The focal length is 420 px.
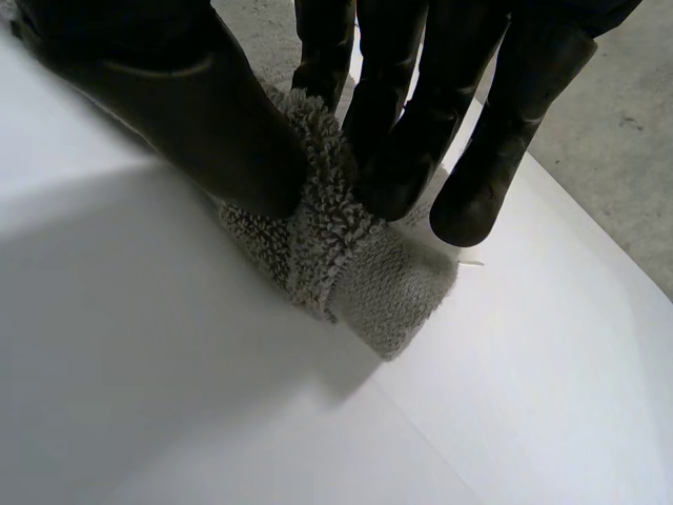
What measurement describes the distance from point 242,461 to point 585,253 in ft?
1.371

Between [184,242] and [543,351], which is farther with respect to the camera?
[543,351]

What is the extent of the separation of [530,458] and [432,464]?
5.6 cm

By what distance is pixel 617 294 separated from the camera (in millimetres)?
391

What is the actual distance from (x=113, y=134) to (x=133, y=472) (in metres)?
0.101

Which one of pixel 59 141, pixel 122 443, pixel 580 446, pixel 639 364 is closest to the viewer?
pixel 122 443

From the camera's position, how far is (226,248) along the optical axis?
0.130 m

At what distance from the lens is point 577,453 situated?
0.182 meters

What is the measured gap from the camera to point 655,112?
497mm

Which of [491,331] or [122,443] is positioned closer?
[122,443]

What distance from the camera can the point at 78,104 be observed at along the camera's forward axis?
0.435 feet

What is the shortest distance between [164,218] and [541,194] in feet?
1.449

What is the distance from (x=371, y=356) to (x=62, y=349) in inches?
3.55

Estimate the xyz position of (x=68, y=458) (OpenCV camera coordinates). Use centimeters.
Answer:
(-5.0, 4.0, 7.8)

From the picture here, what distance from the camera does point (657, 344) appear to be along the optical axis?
0.376 meters

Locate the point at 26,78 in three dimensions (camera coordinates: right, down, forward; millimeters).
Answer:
(-95, -53, 127)

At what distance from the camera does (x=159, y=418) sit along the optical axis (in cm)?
9.2

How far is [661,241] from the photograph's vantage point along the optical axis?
1.769 feet

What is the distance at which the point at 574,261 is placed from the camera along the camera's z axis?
364 mm

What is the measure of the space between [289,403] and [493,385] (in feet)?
0.330

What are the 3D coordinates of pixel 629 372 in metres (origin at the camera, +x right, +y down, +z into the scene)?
(0.204, 0.085, 0.282)

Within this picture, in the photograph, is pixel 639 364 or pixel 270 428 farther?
pixel 639 364

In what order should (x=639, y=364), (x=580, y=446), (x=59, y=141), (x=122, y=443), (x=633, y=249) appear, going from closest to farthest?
(x=122, y=443) < (x=59, y=141) < (x=580, y=446) < (x=639, y=364) < (x=633, y=249)
